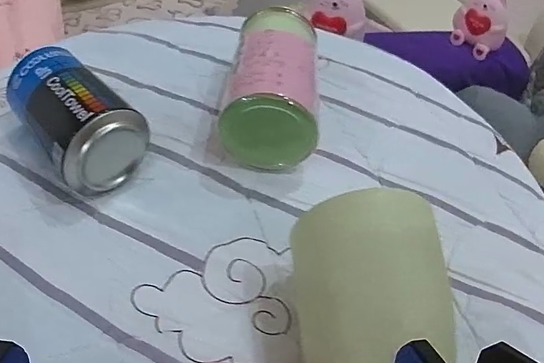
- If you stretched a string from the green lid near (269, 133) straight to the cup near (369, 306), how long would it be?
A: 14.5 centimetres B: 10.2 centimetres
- A
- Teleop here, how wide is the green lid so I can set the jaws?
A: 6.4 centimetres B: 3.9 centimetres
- A
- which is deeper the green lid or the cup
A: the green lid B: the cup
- A
